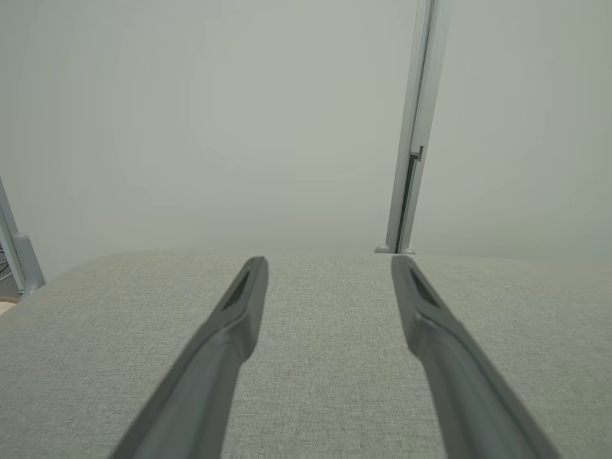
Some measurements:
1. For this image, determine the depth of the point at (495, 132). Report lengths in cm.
It's 69.8 cm away.
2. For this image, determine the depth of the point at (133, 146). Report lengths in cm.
It's 78.0 cm away.
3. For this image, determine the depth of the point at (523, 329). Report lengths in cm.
It's 30.2 cm away.
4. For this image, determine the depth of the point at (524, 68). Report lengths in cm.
It's 64.6 cm away.
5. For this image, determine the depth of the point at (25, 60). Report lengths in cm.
It's 71.9 cm away.
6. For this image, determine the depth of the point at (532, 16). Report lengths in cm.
It's 60.9 cm away.
